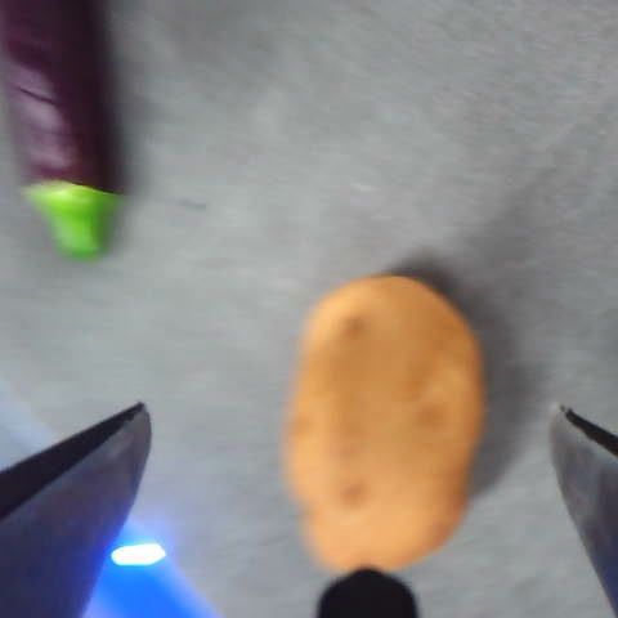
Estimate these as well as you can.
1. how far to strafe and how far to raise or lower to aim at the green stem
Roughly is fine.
left 11cm and up 2cm
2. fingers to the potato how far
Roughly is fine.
5cm
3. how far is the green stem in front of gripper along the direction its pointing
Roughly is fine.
13cm
